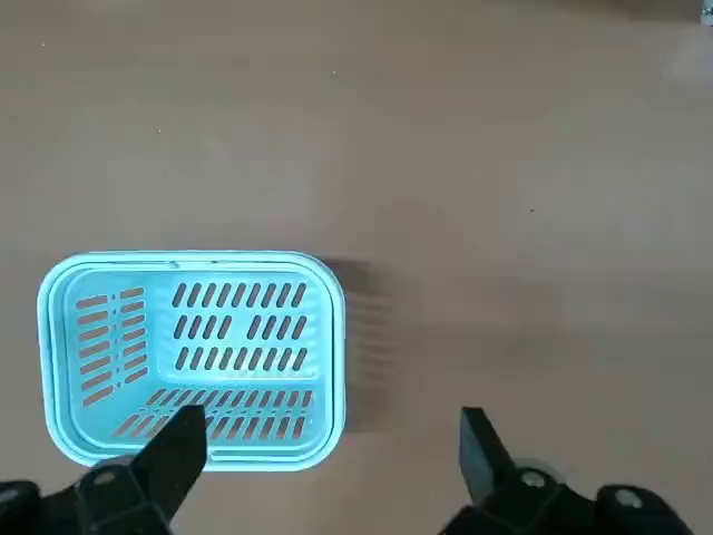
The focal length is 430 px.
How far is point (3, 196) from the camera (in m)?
0.62
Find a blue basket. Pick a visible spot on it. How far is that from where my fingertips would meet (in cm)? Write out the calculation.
Where the fingertips would meet: pixel (335, 413), depth ~ 15.6 cm
Blue basket: pixel (234, 333), depth ~ 63.0 cm
Forward = object depth - fingertip depth = 63.0 - 15.6 = 47.4 cm
Right of the fingertips ~ -17.2 cm
Down from the fingertips ~ 3.7 cm
Distance = sqrt(forward**2 + right**2 + down**2) = sqrt(47.4**2 + (-17.2)**2 + 3.7**2) = 50.6 cm
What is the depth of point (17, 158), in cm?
61.6
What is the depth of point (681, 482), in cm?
63.9
